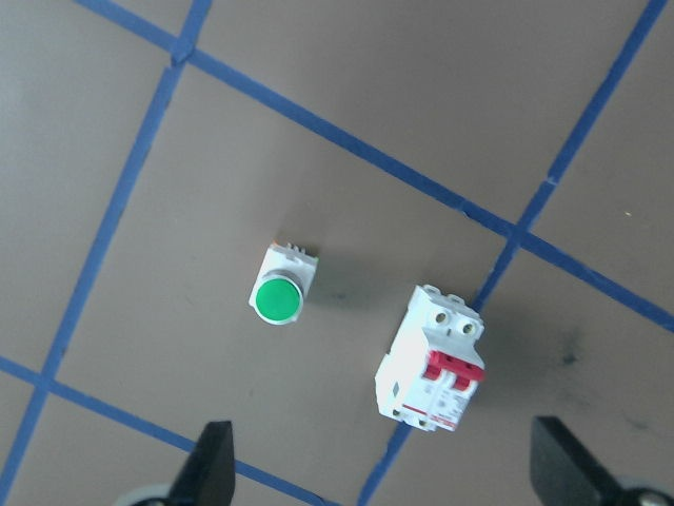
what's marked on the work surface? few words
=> Blue grid lines
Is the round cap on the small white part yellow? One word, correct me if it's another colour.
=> Green
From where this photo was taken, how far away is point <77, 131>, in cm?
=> around 29.8 cm
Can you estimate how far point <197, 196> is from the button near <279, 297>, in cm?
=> around 9.6 cm
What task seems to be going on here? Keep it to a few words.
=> Picking up electrical components
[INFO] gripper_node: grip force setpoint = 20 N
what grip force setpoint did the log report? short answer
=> 20 N
